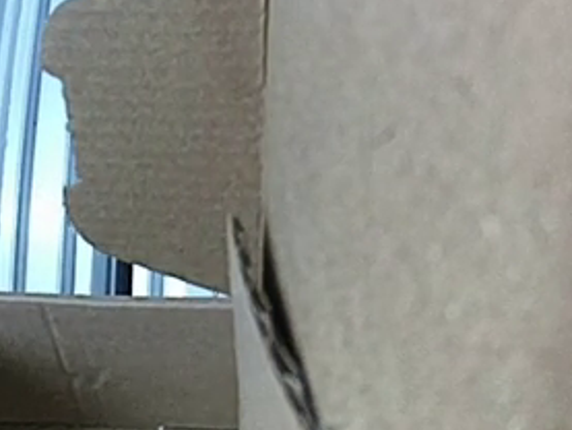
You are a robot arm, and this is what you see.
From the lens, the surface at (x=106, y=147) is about 13.7 centimeters away.
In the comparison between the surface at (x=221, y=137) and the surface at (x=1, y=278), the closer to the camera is the surface at (x=221, y=137).
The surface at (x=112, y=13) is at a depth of 12.2 centimeters.
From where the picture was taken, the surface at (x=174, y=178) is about 13.9 centimeters away.
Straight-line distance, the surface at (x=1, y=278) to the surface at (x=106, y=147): 22.9 centimeters.
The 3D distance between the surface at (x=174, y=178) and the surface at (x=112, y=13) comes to 3.5 centimeters.
